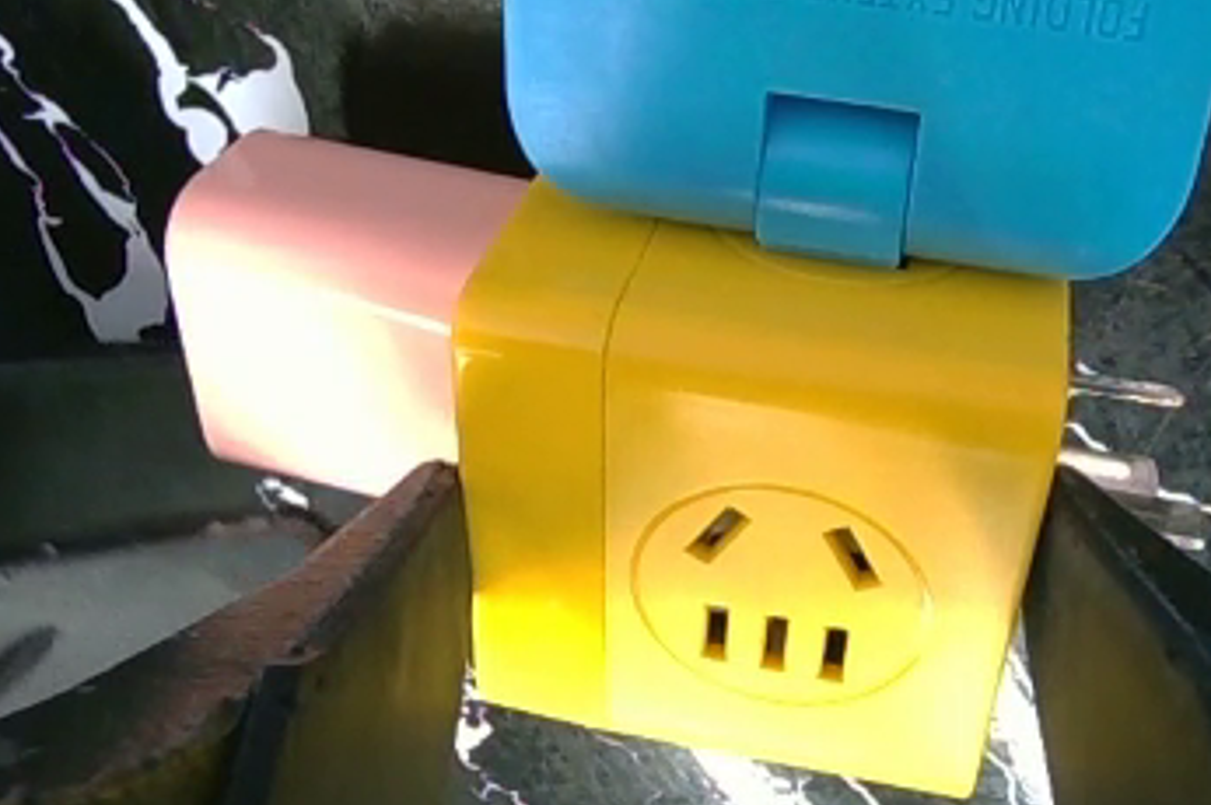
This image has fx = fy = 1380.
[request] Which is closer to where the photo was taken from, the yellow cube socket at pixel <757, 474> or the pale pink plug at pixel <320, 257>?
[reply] I'd say the yellow cube socket.
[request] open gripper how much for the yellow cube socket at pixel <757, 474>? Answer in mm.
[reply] roughly 56 mm
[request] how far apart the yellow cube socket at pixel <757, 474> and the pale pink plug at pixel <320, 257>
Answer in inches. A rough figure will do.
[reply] Roughly 2 in.
